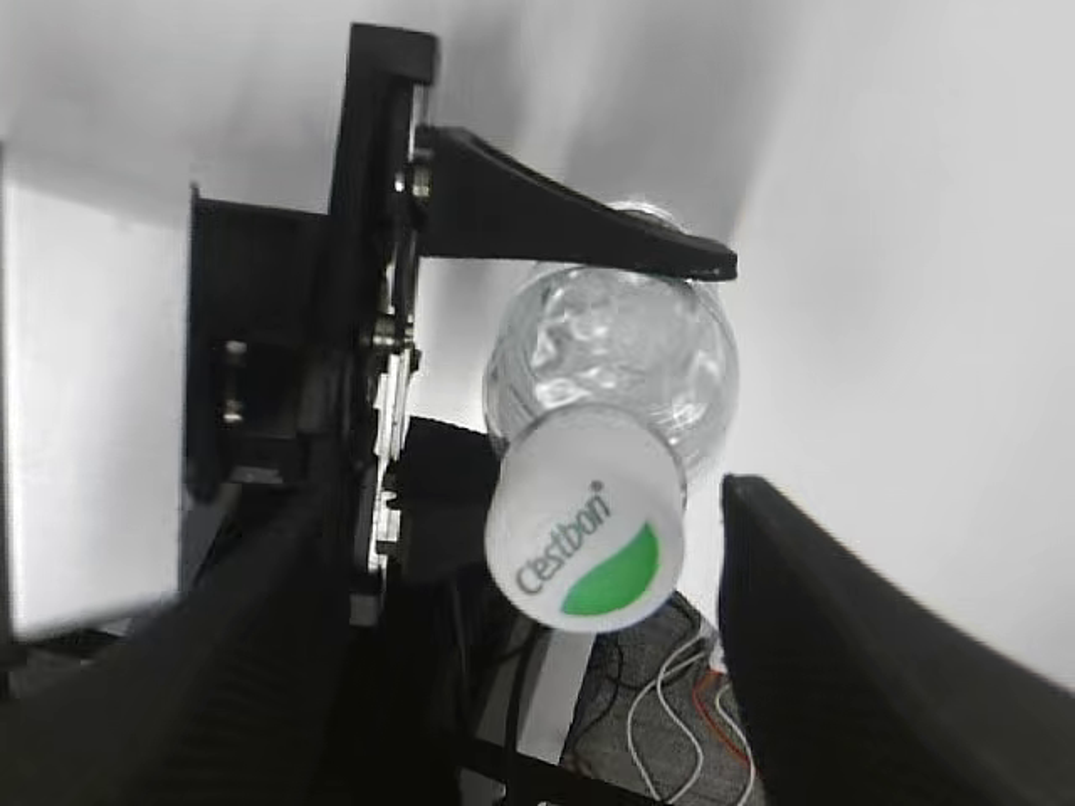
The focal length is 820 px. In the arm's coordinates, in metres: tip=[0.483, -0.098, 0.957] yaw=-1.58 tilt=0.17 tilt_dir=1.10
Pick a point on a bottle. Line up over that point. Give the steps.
Bottle: at (613, 360)
Where the gripper would land: (536, 535)
Offset right in the image ≈ 0.009 m
Offset up in the image ≈ 0.007 m
Image right, in the arm's axes = (cos(yaw), sin(yaw)) = (cos(-1.58), sin(-1.58)) = (-0.009, -1.000)
Image up, in the arm's axes = (-sin(yaw), cos(yaw)) = (1.000, -0.009)
Move = offset right × image right + offset up × image up = 0.009 × (-0.009, -1.000) + 0.007 × (1.000, -0.009) = (0.007, -0.009) m
Target = tip + move = (0.483, -0.098) + (0.007, -0.009) = (0.490, -0.107) m
Distance to move = √(0.007² + (-0.009)²) = 0.011 m
Already lined up (within 0.02 m)? 0.011 < 0.02, so yes
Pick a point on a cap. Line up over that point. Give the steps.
Cap: at (588, 526)
Where the gripper would land: (536, 535)
Offset right in the image ≈ 0.008 m
Offset up in the image ≈ 0.003 m
Image right, in the arm's axes = (cos(yaw), sin(yaw)) = (cos(-1.58), sin(-1.58)) = (-0.009, -1.000)
Image up, in the arm's axes = (-sin(yaw), cos(yaw)) = (1.000, -0.009)
Move = offset right × image right + offset up × image up = 0.008 × (-0.009, -1.000) + 0.003 × (1.000, -0.009) = (0.003, -0.008) m
Target = tip + move = (0.483, -0.098) + (0.003, -0.008) = (0.486, -0.106) m
Distance to move = √(0.003² + (-0.008)²) = 0.009 m
Already lined up (within 0.02 m)? 0.009 < 0.02, so yes
